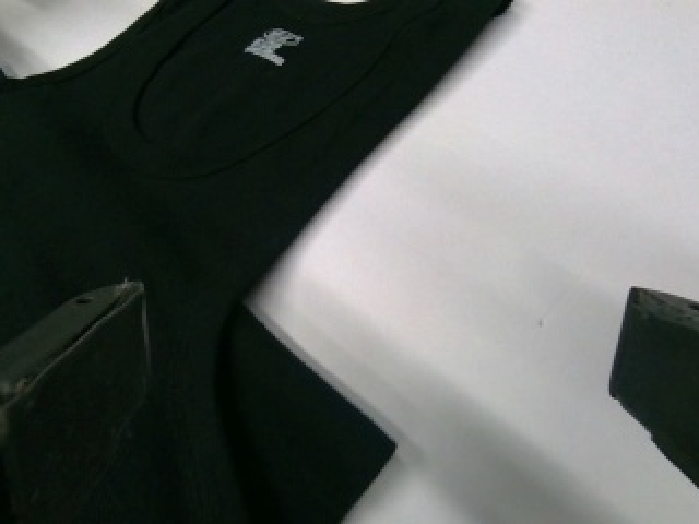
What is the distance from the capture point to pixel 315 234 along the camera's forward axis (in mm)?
191

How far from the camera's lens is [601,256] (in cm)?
16.1

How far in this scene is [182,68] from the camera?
264mm

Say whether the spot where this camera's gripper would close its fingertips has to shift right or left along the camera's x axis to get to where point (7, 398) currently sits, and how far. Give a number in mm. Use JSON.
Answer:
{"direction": "left", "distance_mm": 43}

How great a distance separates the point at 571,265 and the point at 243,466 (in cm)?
12.6

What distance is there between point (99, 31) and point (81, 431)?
333mm

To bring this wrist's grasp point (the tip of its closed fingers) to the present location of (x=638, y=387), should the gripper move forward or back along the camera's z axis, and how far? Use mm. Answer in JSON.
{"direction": "back", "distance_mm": 27}

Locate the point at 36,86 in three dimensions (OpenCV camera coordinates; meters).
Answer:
(-0.197, -0.111, 0.289)

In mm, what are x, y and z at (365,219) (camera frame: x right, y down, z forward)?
(6, -17, 189)

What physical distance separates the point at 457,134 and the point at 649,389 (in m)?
0.138

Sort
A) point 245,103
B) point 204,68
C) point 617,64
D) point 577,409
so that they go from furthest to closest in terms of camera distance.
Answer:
point 204,68 → point 245,103 → point 617,64 → point 577,409

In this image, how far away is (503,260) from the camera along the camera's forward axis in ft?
0.550

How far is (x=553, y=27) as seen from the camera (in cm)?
21.6

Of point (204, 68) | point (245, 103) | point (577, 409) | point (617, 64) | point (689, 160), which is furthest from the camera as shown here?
point (204, 68)

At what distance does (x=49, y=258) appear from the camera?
213 mm

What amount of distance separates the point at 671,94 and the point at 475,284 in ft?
0.356

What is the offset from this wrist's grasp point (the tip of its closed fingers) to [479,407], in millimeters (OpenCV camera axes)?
(35, 38, 34)

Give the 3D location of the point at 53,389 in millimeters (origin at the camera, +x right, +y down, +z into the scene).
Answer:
(-38, 16, 59)

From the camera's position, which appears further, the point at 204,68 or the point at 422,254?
the point at 204,68

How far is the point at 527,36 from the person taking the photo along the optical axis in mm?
217

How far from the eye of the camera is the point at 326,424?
0.495 feet

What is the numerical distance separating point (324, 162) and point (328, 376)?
93mm

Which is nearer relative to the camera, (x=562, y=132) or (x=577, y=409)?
(x=577, y=409)

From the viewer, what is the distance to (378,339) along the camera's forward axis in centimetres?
16.4

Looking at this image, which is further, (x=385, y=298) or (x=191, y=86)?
(x=191, y=86)

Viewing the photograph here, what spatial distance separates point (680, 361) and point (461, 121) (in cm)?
14.5

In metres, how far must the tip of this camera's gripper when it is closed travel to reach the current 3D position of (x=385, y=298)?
0.059
